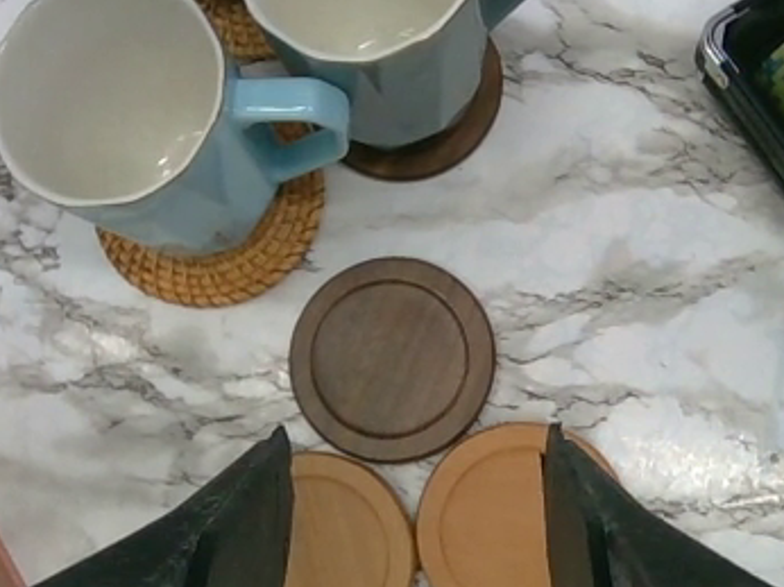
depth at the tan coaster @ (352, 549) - 14.8 in
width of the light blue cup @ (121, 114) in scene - 2.9 in
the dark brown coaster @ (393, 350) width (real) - 3.5 in
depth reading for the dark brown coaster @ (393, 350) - 15.2 in
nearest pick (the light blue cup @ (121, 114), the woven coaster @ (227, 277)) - The light blue cup
